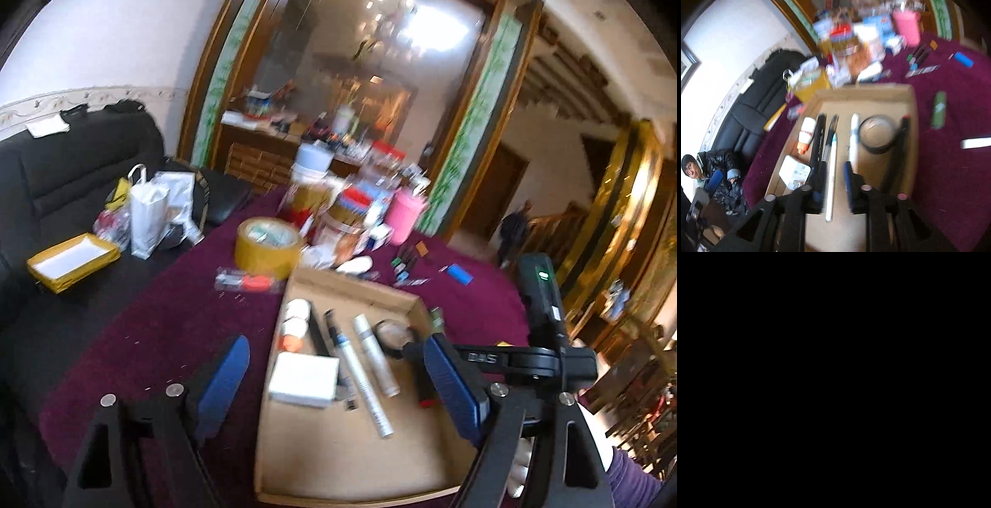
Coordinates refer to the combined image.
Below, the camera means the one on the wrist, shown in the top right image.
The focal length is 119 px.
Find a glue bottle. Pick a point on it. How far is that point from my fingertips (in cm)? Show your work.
Where the fingertips would meet: pixel (835, 166), depth ~ 12.9 cm
Glue bottle: pixel (806, 135), depth ~ 22.2 cm
Forward = object depth - fingertip depth = 22.2 - 12.9 = 9.3 cm
Right of the fingertips ~ -5.4 cm
Down from the fingertips ~ -3.4 cm
Distance = sqrt(forward**2 + right**2 + down**2) = sqrt(9.3**2 + (-5.4)**2 + (-3.4)**2) = 11.3 cm
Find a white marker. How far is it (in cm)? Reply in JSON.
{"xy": [854, 133], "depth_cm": 18.6}
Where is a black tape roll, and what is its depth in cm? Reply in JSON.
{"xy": [876, 133], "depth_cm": 17.3}
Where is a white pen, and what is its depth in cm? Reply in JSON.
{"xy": [832, 174], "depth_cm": 17.2}
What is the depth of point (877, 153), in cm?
15.7
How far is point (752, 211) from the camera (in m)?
0.05
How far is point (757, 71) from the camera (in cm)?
93.8
